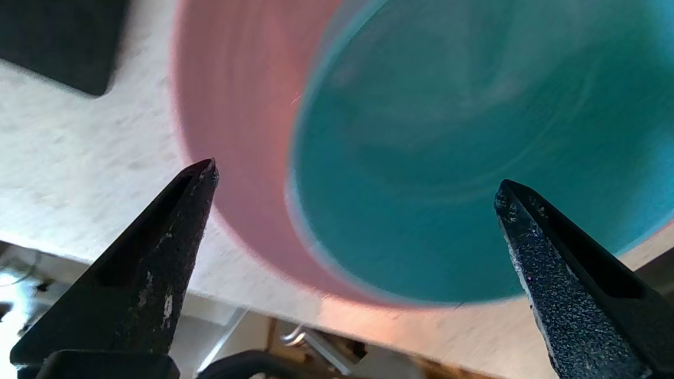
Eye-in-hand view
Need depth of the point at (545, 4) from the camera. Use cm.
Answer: Roughly 14.3 centimetres
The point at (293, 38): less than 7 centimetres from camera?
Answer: Nope
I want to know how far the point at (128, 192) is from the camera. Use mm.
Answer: Roughly 175 millimetres
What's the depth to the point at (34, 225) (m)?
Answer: Roughly 0.184 metres
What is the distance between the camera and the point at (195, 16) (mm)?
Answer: Roughly 120 millimetres
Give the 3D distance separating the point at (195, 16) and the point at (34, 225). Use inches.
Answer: Roughly 5.7 inches
